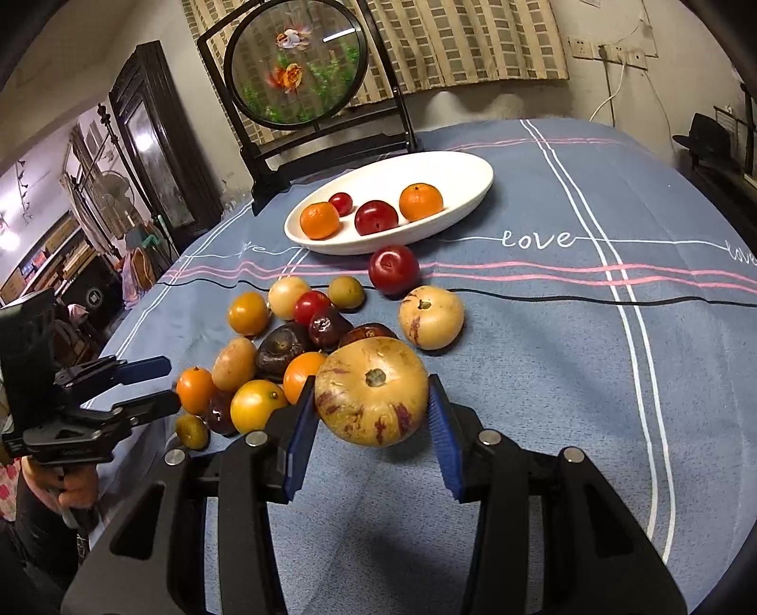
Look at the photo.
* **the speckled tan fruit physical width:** 43 mm
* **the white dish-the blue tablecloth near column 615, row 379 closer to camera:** the blue tablecloth
